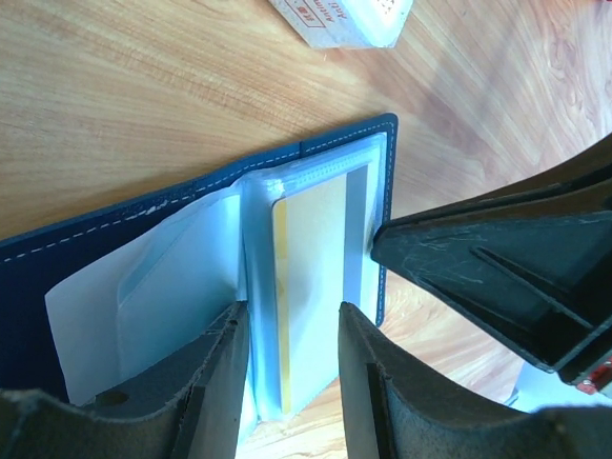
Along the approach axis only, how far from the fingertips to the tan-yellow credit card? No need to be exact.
about 2 cm
